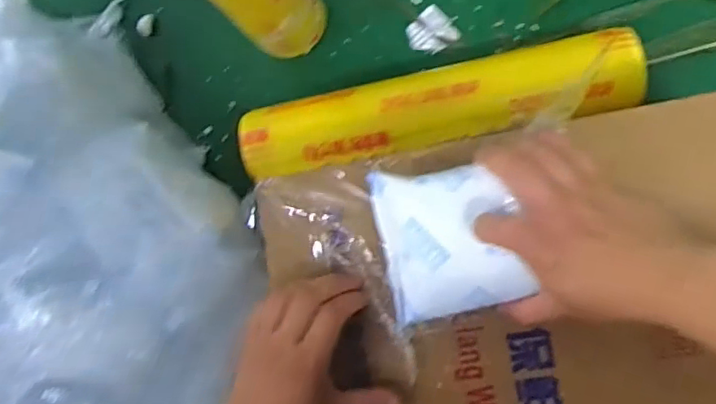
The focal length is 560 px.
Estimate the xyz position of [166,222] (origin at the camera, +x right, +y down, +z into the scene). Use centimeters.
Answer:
(-19.0, 2.1, 55.3)

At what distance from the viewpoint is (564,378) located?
44.0 centimetres

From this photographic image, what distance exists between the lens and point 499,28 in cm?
66.0

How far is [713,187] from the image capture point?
1.362 ft

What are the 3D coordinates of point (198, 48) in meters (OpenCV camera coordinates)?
(-0.204, -0.195, 0.710)

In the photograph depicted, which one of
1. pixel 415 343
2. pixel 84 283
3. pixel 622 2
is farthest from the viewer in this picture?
pixel 622 2

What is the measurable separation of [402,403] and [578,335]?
5.91 inches

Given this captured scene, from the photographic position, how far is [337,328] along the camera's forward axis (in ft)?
1.409

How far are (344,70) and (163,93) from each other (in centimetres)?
23.3

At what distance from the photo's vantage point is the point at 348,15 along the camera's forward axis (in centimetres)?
68.7

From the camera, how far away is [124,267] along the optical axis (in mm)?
543

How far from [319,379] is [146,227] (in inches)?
9.84

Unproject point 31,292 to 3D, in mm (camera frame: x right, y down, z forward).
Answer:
(-296, 82, 506)

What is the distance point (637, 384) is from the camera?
17.02 inches

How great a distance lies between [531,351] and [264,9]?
38.9 cm

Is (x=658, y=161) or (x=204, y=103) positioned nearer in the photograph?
(x=658, y=161)

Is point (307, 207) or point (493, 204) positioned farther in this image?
point (307, 207)

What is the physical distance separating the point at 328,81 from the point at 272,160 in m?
0.157

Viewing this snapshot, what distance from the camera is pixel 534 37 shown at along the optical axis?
2.139 feet

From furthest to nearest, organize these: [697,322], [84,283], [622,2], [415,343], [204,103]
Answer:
[204,103] > [622,2] > [84,283] > [415,343] > [697,322]

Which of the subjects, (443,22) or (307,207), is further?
(443,22)

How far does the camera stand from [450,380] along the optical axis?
0.451m

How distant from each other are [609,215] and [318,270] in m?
0.227
